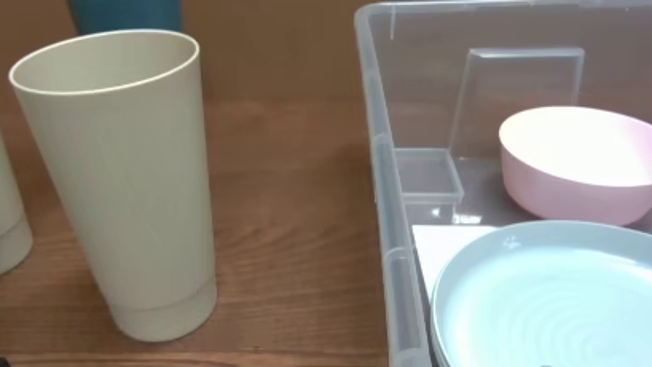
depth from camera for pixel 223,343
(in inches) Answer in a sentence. Pixel 223,343 sits about 11.9 inches away.
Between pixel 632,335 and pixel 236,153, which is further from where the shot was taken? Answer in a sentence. That would be pixel 236,153.
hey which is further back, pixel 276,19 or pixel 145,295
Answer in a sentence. Pixel 276,19 is the farther one.
